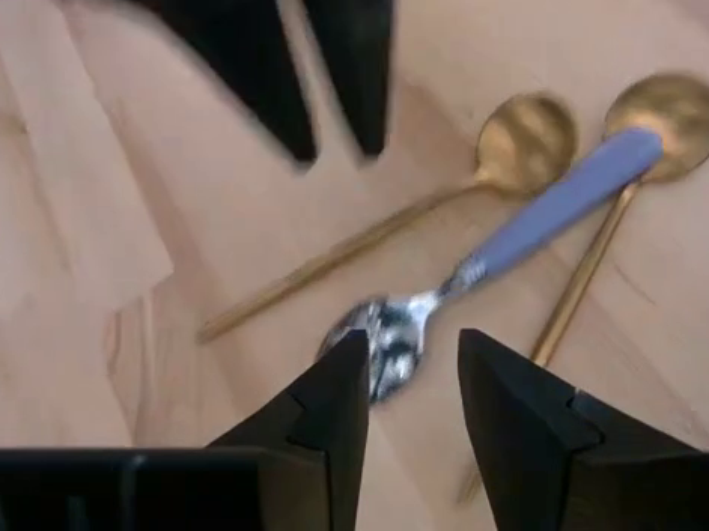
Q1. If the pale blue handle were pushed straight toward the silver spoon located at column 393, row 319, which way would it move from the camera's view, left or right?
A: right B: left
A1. B: left

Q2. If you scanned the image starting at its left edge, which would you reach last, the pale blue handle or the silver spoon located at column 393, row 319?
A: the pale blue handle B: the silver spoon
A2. A: the pale blue handle

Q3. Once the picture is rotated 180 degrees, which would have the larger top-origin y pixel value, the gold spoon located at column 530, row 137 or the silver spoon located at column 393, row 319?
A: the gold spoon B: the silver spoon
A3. A: the gold spoon

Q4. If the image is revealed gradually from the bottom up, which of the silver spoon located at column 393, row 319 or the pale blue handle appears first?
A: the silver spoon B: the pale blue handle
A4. A: the silver spoon

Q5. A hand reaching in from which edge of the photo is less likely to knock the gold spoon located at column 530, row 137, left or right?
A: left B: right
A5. A: left

